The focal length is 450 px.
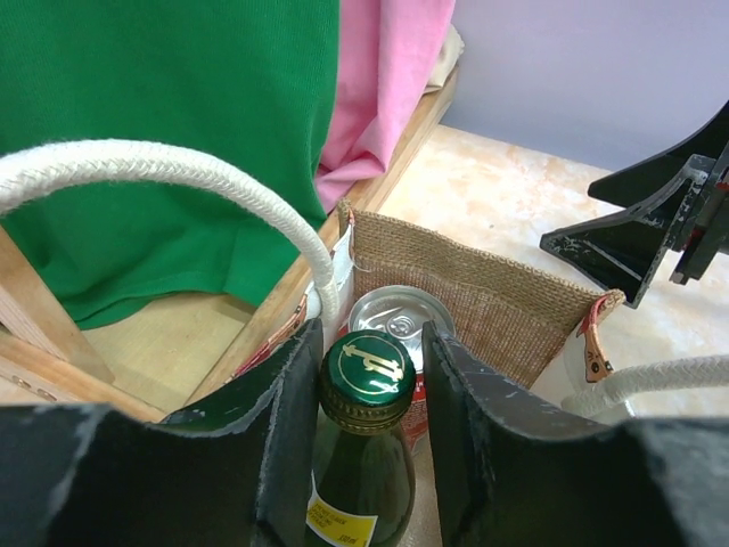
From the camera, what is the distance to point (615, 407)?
160 mm

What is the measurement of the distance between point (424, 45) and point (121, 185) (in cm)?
24.5

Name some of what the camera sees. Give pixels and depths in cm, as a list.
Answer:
- green-and-gold cap (365, 369): 12.4 cm

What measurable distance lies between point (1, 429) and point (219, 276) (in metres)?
0.336

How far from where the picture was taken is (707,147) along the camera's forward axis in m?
0.308

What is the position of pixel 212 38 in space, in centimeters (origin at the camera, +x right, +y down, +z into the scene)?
(-8.2, -12.3, 23.0)

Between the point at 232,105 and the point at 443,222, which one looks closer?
the point at 232,105

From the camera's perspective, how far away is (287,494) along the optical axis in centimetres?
8.8

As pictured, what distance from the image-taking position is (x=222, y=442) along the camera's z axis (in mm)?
52

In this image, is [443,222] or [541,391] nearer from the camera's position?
[541,391]

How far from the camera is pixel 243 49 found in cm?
23.7

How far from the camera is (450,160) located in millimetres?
532

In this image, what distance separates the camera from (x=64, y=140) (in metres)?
0.246

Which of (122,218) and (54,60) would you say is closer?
(54,60)

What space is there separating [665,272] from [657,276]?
1.1cm

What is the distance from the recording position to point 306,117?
0.894 ft

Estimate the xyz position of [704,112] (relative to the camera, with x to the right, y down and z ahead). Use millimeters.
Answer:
(392, -190, 516)
